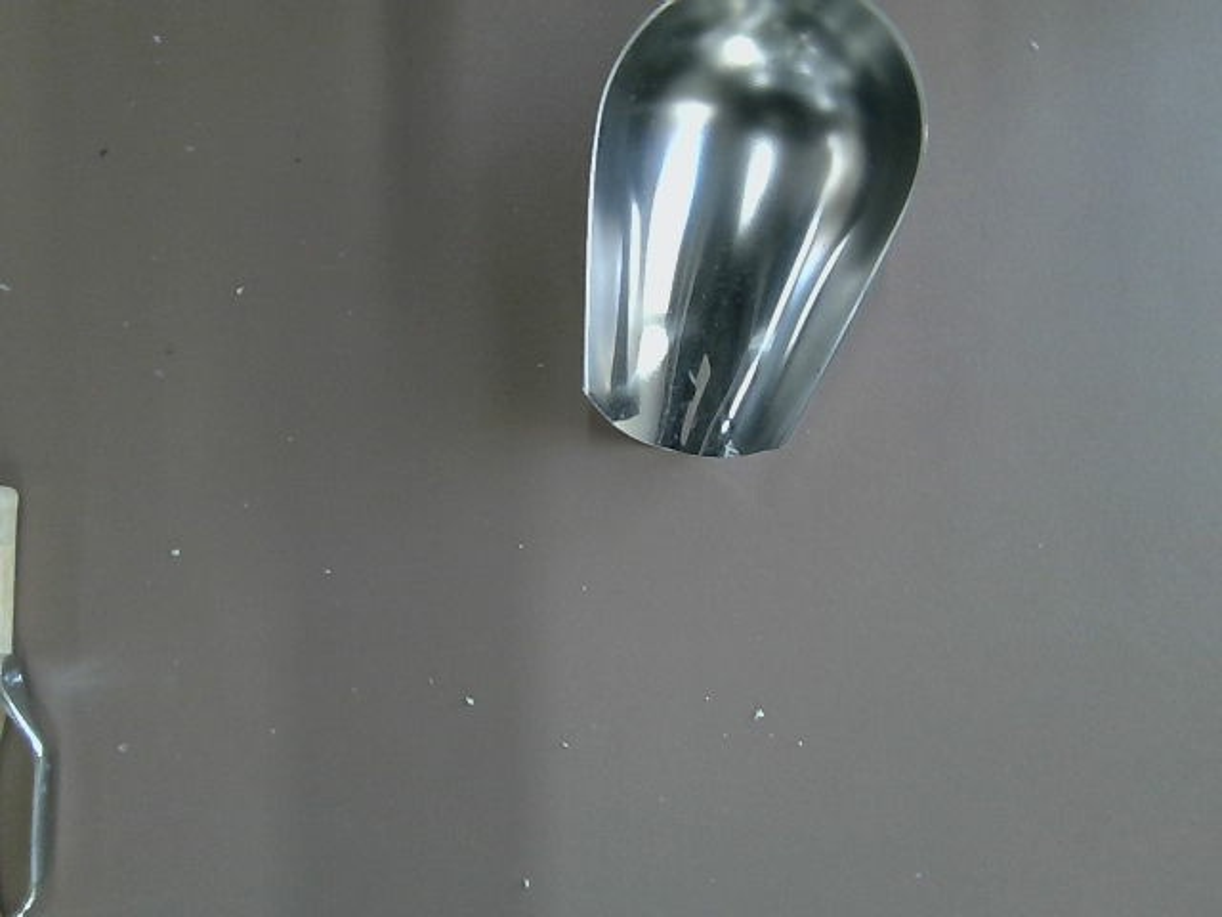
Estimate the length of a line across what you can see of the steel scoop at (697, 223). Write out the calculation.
Actual size ≈ 9.3 cm
Edges: (591, 218), (892, 233)
Size in pixels = sqrt((892 - 591)^2 + (233 - 218)^2) = 301 px
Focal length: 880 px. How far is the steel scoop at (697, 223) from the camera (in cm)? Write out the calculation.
Depth = focal length * actual size / size in pixels = 880 * 9.3 / 301 = 27.2 cm
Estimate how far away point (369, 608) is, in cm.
31.4
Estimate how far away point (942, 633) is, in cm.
30.7
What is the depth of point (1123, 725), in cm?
30.6
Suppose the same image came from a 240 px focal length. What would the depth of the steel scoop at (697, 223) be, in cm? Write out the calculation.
Depth = focal length * actual size / size in pixels = 240 * 9.3 / 301 = 7.4 cm
